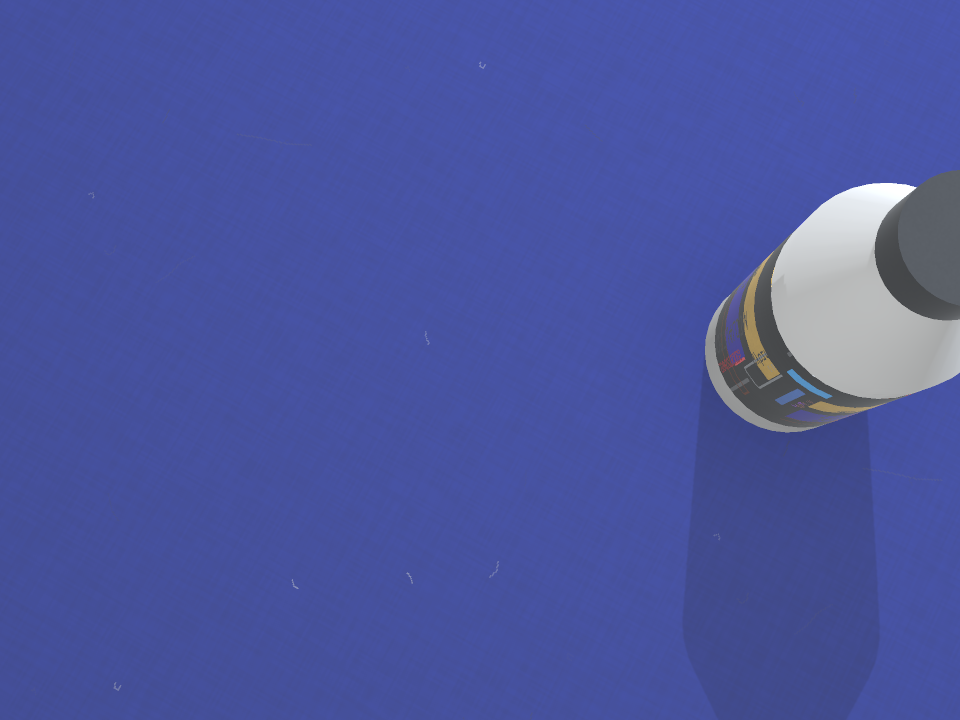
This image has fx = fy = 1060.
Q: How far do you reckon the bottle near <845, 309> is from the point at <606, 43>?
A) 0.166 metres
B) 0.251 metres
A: A)
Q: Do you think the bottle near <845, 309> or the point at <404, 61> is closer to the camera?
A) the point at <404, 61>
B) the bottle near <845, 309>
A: B)
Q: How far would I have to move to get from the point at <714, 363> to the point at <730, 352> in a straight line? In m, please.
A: 0.022 metres
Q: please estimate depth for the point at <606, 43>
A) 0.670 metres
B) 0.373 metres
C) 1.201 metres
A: B)
